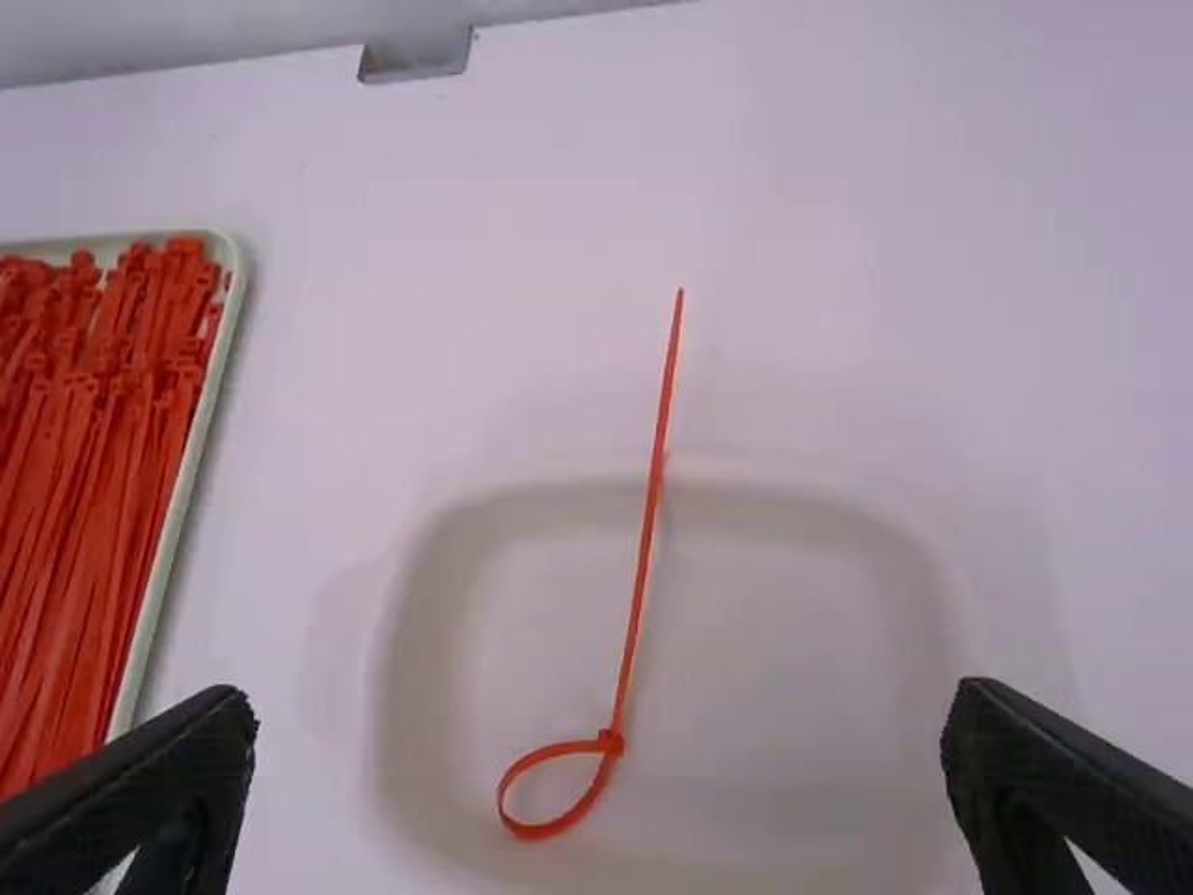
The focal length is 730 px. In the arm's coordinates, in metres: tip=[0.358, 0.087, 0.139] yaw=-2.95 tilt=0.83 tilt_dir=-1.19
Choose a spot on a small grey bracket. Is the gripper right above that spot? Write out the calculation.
Small grey bracket: at (414, 56)
Going straight down, the gripper lands at: (709, 728)
Error right in the image ≈ -0.140 m
Error up in the image ≈ 0.348 m
Image right, in the arm's axes = (cos(yaw), sin(yaw)) = (cos(-2.95), sin(-2.95)) = (-0.982, -0.190)
Image up, in the arm's axes = (-sin(yaw), cos(yaw)) = (0.190, -0.982)
Move = error right × image right + error up × image up = -0.140 × (-0.982, -0.190) + 0.348 × (0.190, -0.982) = (0.204, -0.315) m
Goal = tip + move = (0.358, 0.087) + (0.204, -0.315) = (0.562, -0.228) m
Length of the move = √(0.204² + (-0.315)²) = 0.375 m
Lined up (within 0.02 m)? 0.375 ≥ 0.02, so no
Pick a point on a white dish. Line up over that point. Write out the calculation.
White dish: at (207, 381)
Going straight down, the gripper lands at: (709, 728)
Error right in the image ≈ -0.216 m
Error up in the image ≈ 0.150 m
Image right, in the arm's axes = (cos(yaw), sin(yaw)) = (cos(-2.95), sin(-2.95)) = (-0.982, -0.190)
Image up, in the arm's axes = (-sin(yaw), cos(yaw)) = (0.190, -0.982)
Move = error right × image right + error up × image up = -0.216 × (-0.982, -0.190) + 0.150 × (0.190, -0.982) = (0.241, -0.106) m
Goal = tip + move = (0.358, 0.087) + (0.241, -0.106) = (0.599, -0.019) m
Length of the move = √(0.241² + (-0.106)²) = 0.263 m
Lined up to begin with (within 0.02 m)? 0.263 ≥ 0.02, so no
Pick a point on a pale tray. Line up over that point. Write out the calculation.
Pale tray: at (185, 468)
Going straight down, the gripper lands at: (709, 728)
Error right in the image ≈ -0.221 m
Error up in the image ≈ 0.108 m
Image right, in the arm's axes = (cos(yaw), sin(yaw)) = (cos(-2.95), sin(-2.95)) = (-0.982, -0.190)
Image up, in the arm's axes = (-sin(yaw), cos(yaw)) = (0.190, -0.982)
Move = error right × image right + error up × image up = -0.221 × (-0.982, -0.190) + 0.108 × (0.190, -0.982) = (0.238, -0.064) m
Goal = tip + move = (0.358, 0.087) + (0.238, -0.064) = (0.596, 0.023) m
Length of the move = √(0.238² + (-0.064)²) = 0.246 m
Lined up to begin with (within 0.02 m)? 0.246 ≥ 0.02, so no
